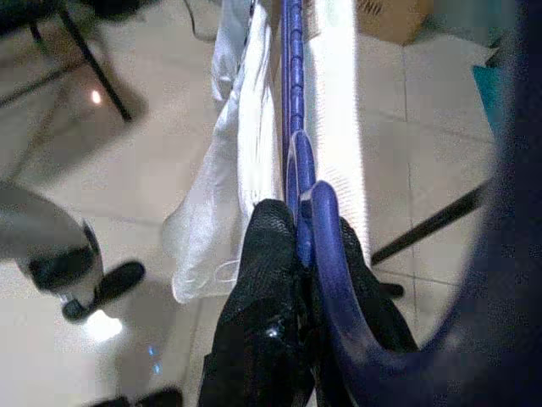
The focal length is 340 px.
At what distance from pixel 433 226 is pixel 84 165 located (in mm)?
858

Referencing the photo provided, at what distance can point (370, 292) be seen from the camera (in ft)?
0.205

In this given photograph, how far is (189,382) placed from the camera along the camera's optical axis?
0.721 m

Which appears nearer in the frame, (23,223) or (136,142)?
(23,223)

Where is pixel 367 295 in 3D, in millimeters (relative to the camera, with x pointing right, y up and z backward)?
(18, -18, -62)

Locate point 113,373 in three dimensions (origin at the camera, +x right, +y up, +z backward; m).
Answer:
(-0.333, -0.366, -0.712)

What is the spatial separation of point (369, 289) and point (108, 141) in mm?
1019

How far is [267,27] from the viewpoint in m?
0.150

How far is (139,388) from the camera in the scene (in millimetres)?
708

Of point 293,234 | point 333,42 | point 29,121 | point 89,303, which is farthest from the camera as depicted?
point 29,121

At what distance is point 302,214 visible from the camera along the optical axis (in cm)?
8.1

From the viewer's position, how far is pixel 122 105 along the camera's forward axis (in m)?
0.964

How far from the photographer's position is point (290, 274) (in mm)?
66

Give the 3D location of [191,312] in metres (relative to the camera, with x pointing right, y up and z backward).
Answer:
(-0.183, -0.259, -0.780)

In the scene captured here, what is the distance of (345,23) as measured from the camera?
0.487 feet

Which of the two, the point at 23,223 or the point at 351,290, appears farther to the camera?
the point at 23,223

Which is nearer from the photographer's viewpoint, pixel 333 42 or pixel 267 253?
pixel 267 253

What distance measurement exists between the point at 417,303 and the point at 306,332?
36.01 inches

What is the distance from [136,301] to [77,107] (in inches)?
23.51

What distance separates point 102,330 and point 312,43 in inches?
31.35

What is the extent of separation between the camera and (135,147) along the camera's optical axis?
3.105 feet

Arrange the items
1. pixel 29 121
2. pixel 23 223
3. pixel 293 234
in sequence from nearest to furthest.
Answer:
pixel 293 234 < pixel 23 223 < pixel 29 121

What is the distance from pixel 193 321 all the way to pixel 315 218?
0.776m
